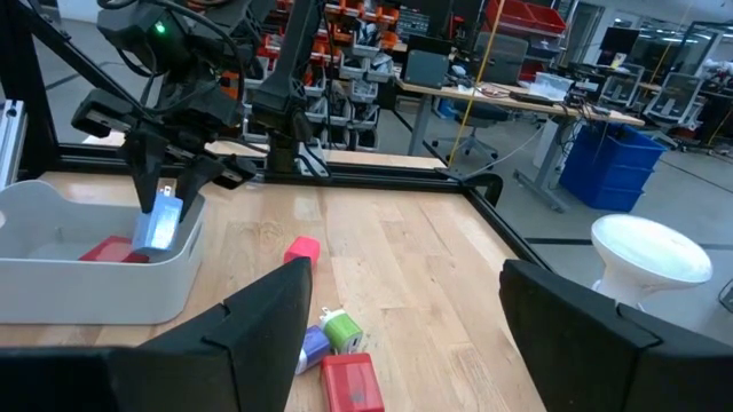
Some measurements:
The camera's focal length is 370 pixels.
pixel x=360, y=42/pixel x=457, y=380 farther from lens: pixel x=360, y=42
measured depth of pixel x=495, y=382: 37.1 cm
pixel x=31, y=56 compared to pixel x=581, y=238, nearer: pixel x=31, y=56
nearer item, pixel x=664, y=54 vs pixel x=204, y=288: pixel x=204, y=288
dist pixel x=457, y=380 to pixel x=495, y=382: 4.0 cm
range pixel x=204, y=288 to pixel x=664, y=54: 575.0 cm
